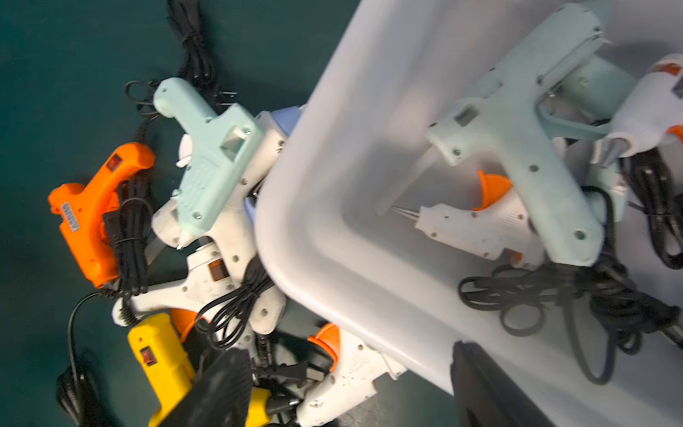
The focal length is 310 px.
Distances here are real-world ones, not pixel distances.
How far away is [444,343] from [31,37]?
496 millimetres

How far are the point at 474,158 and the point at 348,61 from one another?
0.516ft

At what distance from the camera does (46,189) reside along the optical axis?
1.062ft

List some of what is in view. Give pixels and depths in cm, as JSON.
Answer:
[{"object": "pale green glue gun", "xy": [523, 148], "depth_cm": 21.9}]

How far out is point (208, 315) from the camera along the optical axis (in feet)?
0.90

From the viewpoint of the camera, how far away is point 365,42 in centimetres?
16.9

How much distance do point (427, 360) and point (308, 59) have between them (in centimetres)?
26.5

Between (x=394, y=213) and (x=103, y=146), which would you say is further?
(x=103, y=146)

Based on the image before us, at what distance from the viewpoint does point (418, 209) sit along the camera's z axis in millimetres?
274

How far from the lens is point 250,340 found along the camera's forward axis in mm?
281

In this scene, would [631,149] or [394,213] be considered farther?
[394,213]

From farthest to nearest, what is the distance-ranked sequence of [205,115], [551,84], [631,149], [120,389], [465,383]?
[120,389] → [205,115] → [551,84] → [631,149] → [465,383]

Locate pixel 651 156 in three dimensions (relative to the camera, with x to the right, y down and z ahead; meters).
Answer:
(0.219, -0.037, 0.212)

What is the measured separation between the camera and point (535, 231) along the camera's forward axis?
0.24m

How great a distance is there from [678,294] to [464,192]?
0.19 metres

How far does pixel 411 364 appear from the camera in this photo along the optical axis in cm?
15.8

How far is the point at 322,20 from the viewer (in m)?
0.30

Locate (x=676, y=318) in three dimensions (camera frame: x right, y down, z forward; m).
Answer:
(0.249, 0.072, 0.228)
